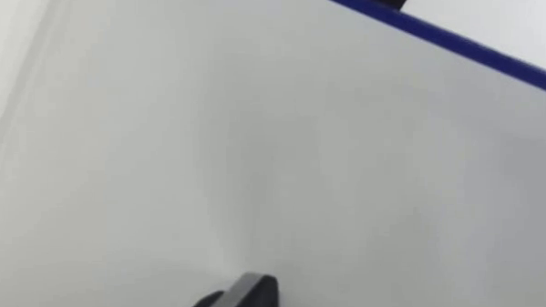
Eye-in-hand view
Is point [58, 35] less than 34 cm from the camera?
Yes.

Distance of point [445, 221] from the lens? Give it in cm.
15 cm.

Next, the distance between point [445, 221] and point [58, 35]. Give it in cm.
13 cm.

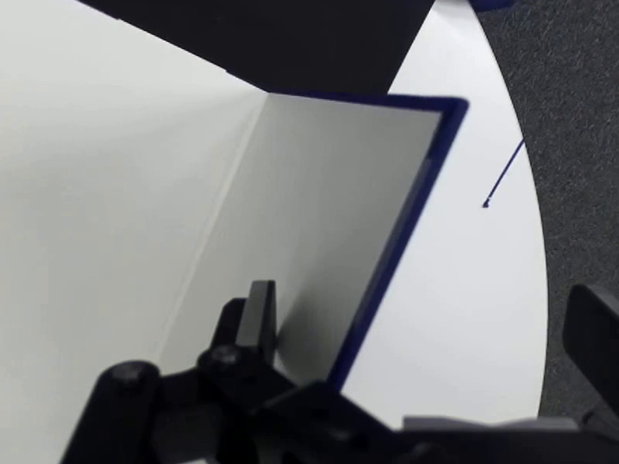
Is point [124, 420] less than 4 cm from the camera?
No.

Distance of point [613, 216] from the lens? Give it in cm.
162 cm.

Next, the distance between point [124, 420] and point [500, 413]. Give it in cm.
47 cm.

